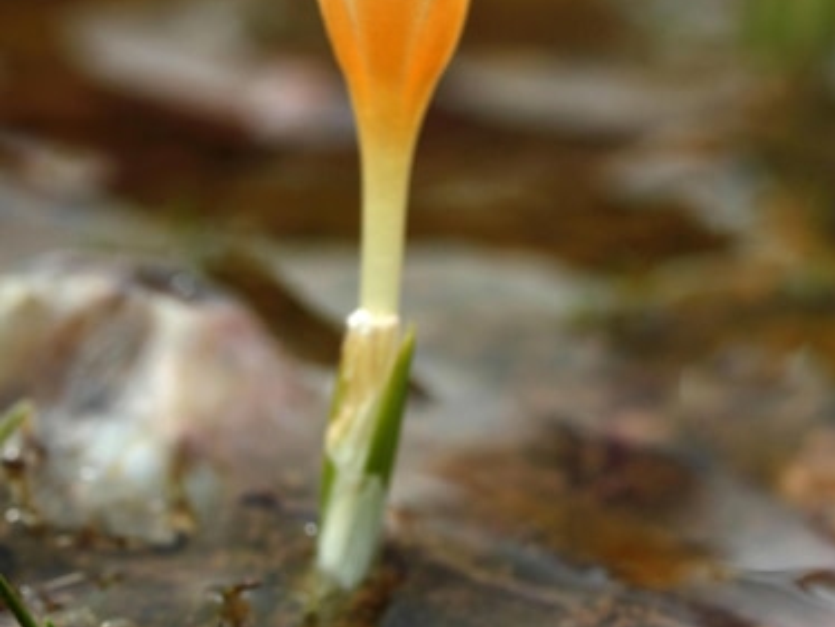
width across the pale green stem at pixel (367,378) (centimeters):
0.6
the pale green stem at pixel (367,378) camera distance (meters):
0.258
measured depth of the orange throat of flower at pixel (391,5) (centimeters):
25.5
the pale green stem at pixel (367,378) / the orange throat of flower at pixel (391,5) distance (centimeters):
3.2
